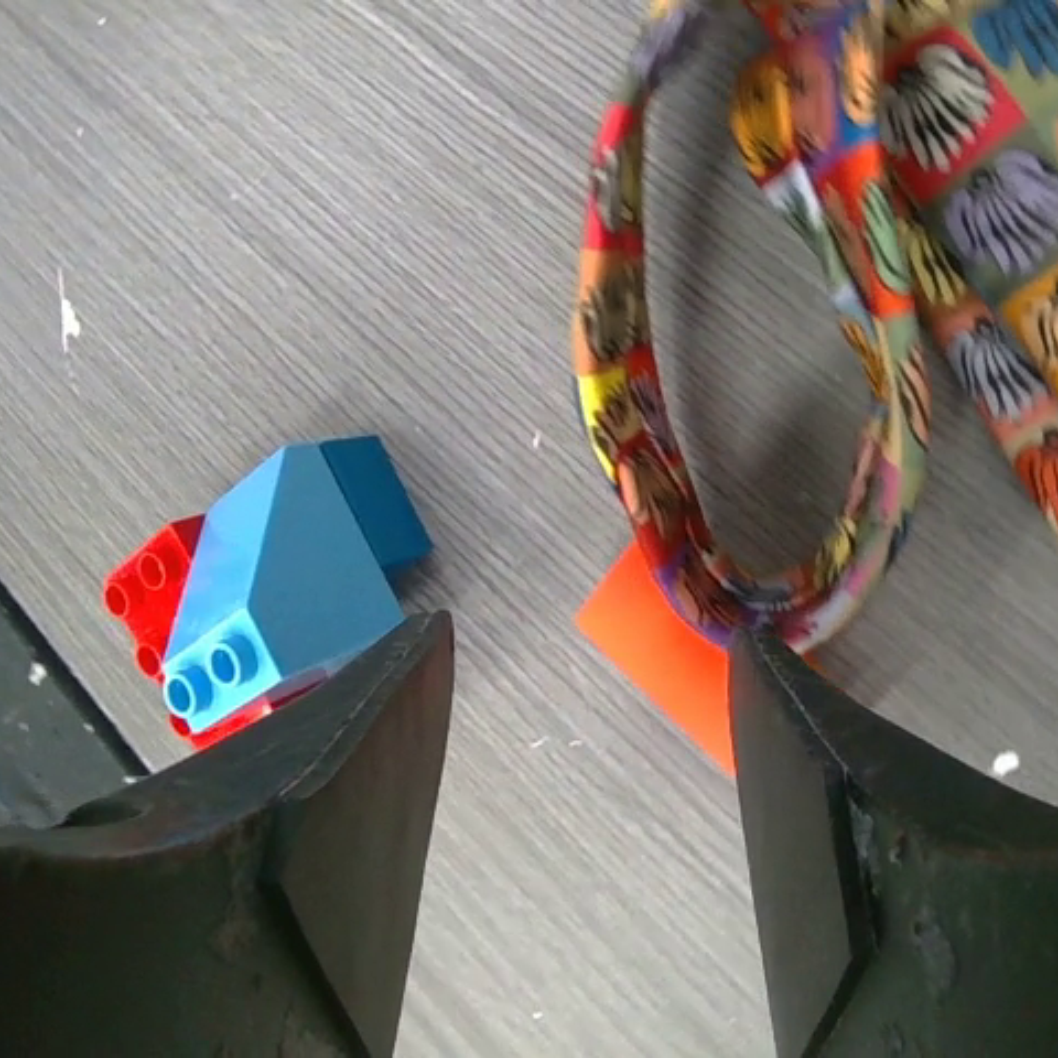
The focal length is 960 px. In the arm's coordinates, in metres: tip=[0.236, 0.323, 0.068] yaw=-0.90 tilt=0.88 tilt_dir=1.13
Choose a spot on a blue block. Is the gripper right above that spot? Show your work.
Blue block: at (289, 600)
Where the gripper would land: (680, 599)
Gap right in the image: about -0.070 m
Gap up in the image: about -0.002 m
Image right, in the arm's axes = (cos(yaw), sin(yaw)) = (cos(-0.90), sin(-0.90)) = (0.622, -0.783)
Image up, in the arm's axes = (-sin(yaw), cos(yaw)) = (0.783, 0.622)
Move = gap right * image right + gap up * image up = -0.070 * (0.622, -0.783) + (-0.002) * (0.783, 0.622) = (-0.045, 0.054) m
Goal = tip + move = (0.236, 0.323) + (-0.045, 0.054) = (0.191, 0.377) m
Distance to move = sqrt((-0.045)^2 + 0.054^2) = 0.070 m
Lined up (within 0.02 m)? 0.070 >= 0.02, so no
